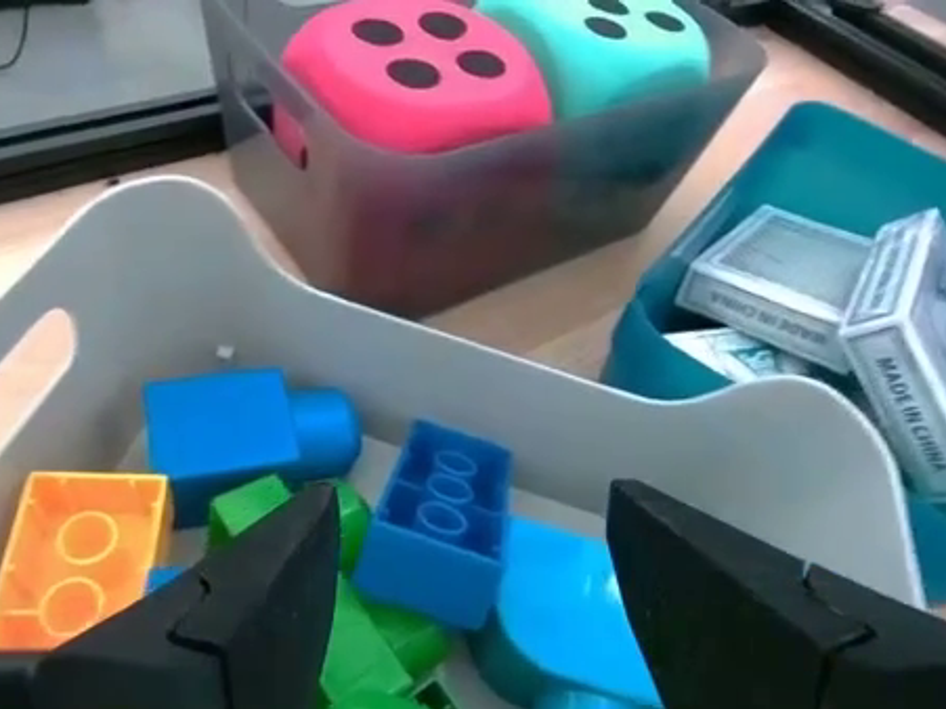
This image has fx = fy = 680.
(1) Robot: what's my move to the green brick @ [229, 504] in my own frame, on all axes in centimeters?
Solution: 5.4 centimetres left, 3.0 centimetres down and 5.1 centimetres forward in the gripper frame.
(2) Give the lateral move that would center the gripper on the blue tray @ [835, 170]. Give it in centimeters.
Solution: Looks like 17.4 centimetres right.
(3) Quick one: depth of the blue tray @ [835, 170] in centimeters?
Solution: The camera is 28.9 centimetres from the blue tray @ [835, 170].
